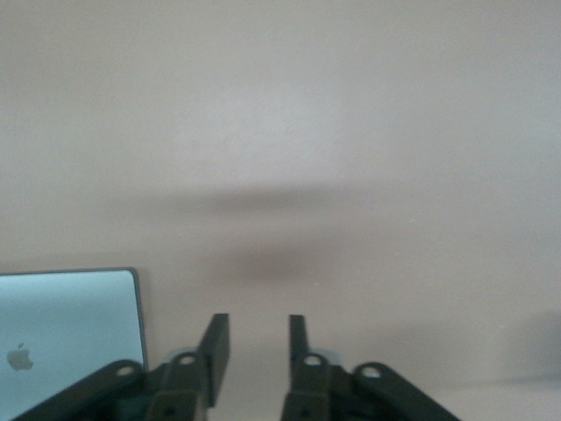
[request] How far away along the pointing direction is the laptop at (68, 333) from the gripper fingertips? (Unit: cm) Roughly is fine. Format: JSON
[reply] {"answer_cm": 25}
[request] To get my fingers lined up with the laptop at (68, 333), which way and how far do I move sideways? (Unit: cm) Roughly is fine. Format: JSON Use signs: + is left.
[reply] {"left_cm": 26}
